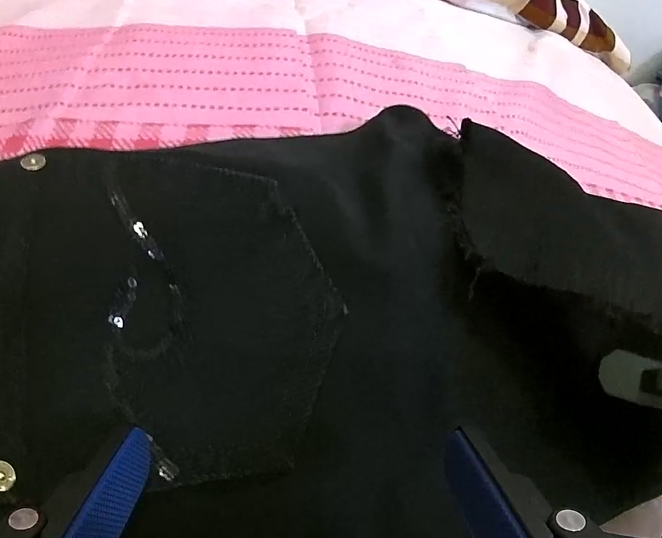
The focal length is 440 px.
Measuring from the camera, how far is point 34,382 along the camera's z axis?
0.111m

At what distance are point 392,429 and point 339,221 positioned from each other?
8.5 cm

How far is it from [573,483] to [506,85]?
13.48 inches

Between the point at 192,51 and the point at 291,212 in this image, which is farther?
the point at 192,51

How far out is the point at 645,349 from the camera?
14.3 centimetres

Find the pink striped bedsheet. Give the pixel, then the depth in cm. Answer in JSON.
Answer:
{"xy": [187, 62], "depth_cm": 26.3}

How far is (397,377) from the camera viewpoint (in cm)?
15.9

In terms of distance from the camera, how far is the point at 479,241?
7.55 inches

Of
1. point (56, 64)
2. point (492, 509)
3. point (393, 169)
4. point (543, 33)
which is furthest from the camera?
point (543, 33)

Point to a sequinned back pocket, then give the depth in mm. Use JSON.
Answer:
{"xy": [222, 312], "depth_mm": 147}

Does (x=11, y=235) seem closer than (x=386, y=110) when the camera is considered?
Yes

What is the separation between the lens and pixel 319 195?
181 millimetres

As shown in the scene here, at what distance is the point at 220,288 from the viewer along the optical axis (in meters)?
0.150

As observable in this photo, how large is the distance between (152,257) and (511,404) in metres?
0.153

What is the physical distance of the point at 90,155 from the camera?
0.469 feet

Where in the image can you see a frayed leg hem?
(543, 226)

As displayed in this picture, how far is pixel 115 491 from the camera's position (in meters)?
0.077

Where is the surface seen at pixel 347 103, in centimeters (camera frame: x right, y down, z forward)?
(1.2, -10.9, 27.4)

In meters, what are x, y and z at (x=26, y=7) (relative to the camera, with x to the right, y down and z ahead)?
(-0.264, -0.247, 0.270)

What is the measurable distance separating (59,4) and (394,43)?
0.302m
